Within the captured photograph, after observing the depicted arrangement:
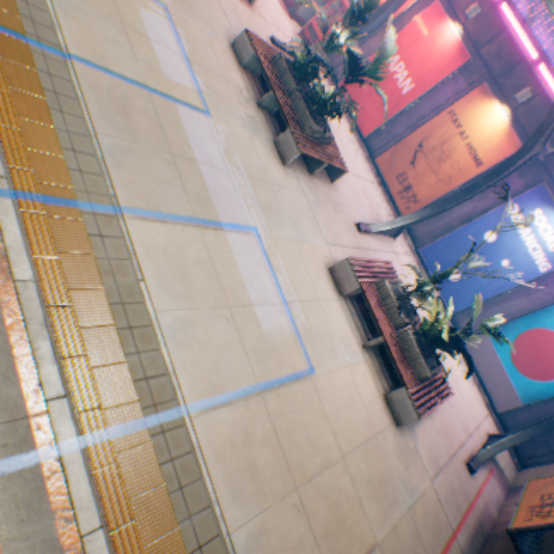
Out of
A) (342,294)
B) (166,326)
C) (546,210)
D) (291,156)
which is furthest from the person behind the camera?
(546,210)

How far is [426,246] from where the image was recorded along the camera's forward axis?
16.3 meters

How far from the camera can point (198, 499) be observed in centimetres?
530

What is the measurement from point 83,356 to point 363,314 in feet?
24.4

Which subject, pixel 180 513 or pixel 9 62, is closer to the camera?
pixel 180 513

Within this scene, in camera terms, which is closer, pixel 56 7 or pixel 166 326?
pixel 166 326

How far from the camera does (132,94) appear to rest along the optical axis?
817 cm

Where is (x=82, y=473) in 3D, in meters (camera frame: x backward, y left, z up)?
(-4.45, 1.99, -2.01)

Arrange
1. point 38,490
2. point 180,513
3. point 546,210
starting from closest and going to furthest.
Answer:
point 38,490, point 180,513, point 546,210

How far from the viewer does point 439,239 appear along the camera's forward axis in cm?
1610

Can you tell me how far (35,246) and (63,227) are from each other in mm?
534

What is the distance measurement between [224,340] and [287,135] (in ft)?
21.5

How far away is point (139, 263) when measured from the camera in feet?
20.9

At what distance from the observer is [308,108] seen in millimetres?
12534

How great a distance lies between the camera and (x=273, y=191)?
416 inches

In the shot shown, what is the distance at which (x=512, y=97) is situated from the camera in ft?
49.1

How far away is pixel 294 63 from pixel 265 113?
1.63 metres

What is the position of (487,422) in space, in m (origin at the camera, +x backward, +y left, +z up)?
(-14.47, -6.83, -4.77)

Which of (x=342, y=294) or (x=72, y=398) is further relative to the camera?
(x=342, y=294)

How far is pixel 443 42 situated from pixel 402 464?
14205mm

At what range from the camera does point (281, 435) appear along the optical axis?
272 inches

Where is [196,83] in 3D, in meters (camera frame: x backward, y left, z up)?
(-10.16, 1.79, 4.23)

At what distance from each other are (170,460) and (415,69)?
638 inches
